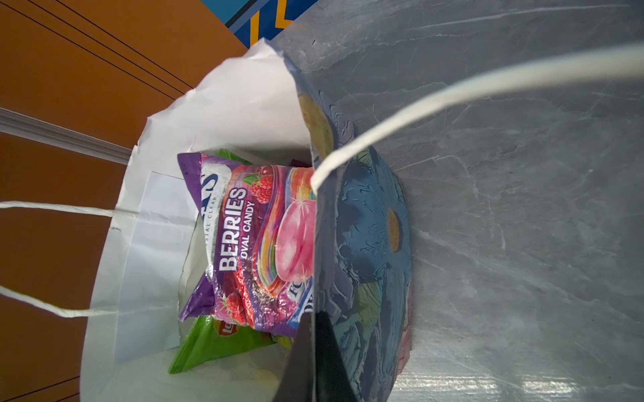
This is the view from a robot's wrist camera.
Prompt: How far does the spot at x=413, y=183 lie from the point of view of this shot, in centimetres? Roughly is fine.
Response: It's about 32 centimetres away.

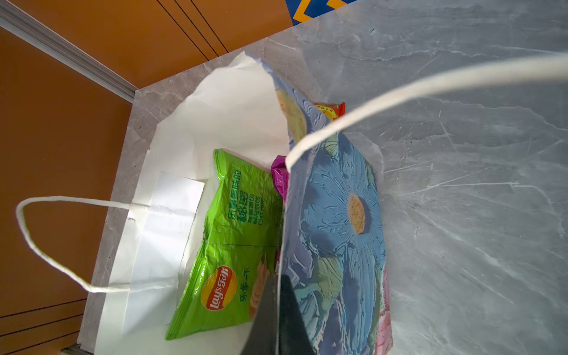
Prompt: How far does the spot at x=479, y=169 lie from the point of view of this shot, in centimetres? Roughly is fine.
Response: It's about 28 centimetres away.

